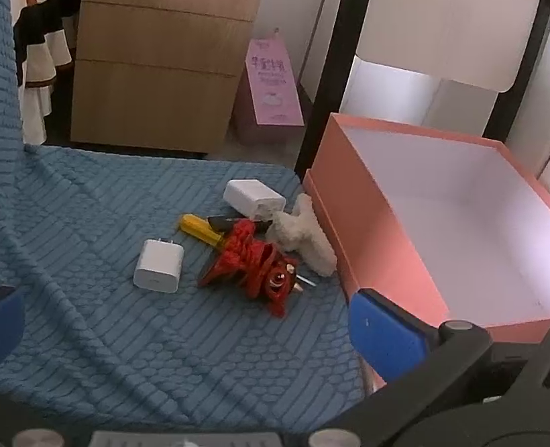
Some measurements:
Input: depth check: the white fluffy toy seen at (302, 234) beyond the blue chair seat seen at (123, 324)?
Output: Yes.
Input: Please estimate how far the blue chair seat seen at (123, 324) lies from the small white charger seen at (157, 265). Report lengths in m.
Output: Approx. 0.066 m.
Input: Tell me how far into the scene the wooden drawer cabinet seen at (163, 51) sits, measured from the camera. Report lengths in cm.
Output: Approx. 109.6 cm.
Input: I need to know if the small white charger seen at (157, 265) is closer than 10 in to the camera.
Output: No.
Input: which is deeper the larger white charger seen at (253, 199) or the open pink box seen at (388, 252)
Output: The larger white charger.
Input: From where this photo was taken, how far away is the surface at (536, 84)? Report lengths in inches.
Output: Approx. 27.3 in.
